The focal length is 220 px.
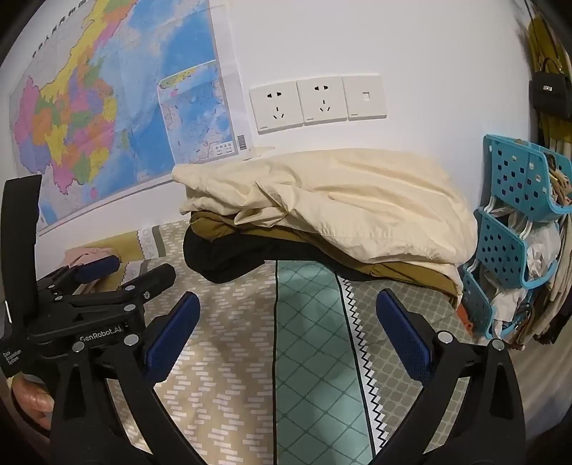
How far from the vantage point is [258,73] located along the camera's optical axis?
1.009 feet

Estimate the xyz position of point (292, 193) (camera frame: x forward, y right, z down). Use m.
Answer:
(0.266, 0.007, -0.050)

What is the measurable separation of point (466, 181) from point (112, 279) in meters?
0.820

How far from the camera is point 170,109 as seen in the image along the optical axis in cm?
32.2

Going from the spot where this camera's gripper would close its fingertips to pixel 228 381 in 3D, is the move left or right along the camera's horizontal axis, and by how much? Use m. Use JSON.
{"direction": "left", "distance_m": 0.058}

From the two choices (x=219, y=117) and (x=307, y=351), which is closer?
(x=307, y=351)

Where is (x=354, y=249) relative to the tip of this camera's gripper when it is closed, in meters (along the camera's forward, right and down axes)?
(0.099, 0.071, -0.021)

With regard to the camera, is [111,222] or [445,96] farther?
[111,222]

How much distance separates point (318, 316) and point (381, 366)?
94mm

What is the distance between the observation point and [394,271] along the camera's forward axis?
0.243 m

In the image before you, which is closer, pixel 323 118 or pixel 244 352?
pixel 244 352

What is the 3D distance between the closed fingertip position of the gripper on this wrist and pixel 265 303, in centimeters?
14.6

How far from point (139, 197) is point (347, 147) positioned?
452mm

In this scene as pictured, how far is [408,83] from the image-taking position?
324 millimetres

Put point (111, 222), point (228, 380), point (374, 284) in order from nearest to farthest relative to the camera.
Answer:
point (228, 380) < point (374, 284) < point (111, 222)

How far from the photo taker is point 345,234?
0.764ft

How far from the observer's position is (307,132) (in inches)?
14.79

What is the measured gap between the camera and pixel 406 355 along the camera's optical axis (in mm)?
73

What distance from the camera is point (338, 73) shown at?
314mm

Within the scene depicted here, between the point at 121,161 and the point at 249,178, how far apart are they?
12.96 inches

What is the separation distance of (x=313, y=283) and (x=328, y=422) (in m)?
0.178

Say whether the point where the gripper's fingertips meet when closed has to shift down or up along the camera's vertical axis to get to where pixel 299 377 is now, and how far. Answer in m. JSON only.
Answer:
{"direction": "down", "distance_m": 0.100}

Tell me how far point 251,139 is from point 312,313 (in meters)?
0.307

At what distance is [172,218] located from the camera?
0.436m

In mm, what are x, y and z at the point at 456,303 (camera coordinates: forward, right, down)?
(221, 228, 93)

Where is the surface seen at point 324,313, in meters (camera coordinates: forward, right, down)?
(0.242, 0.043, 0.091)

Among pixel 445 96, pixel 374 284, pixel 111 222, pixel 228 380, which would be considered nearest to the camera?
pixel 228 380
